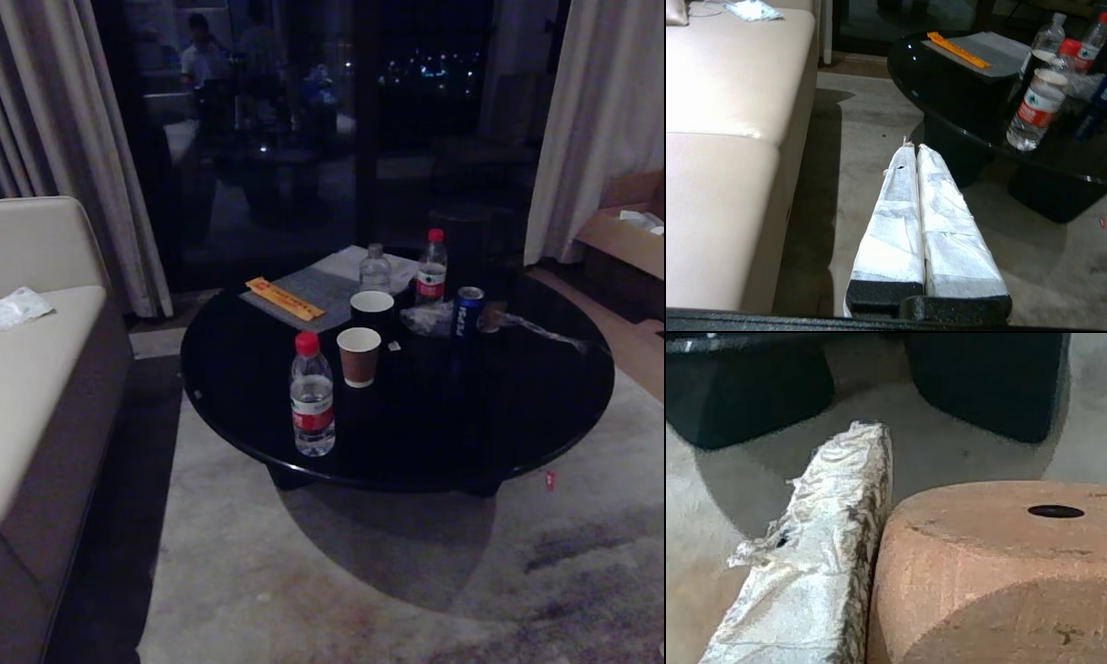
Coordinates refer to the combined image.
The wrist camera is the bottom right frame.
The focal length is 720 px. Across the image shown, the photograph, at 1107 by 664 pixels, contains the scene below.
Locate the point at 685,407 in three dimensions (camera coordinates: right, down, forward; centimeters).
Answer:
(-28.6, -13.2, 107.5)

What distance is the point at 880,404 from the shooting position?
1150 millimetres

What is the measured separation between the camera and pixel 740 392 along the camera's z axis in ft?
3.553

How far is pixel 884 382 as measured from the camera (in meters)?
1.187

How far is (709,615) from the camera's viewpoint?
950 millimetres

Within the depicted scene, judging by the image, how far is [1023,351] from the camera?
35.36 inches

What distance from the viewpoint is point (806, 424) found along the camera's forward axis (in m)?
1.162

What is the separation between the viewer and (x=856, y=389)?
119.2 centimetres

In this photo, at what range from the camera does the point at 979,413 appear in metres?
1.049

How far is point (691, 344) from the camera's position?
1.885 feet
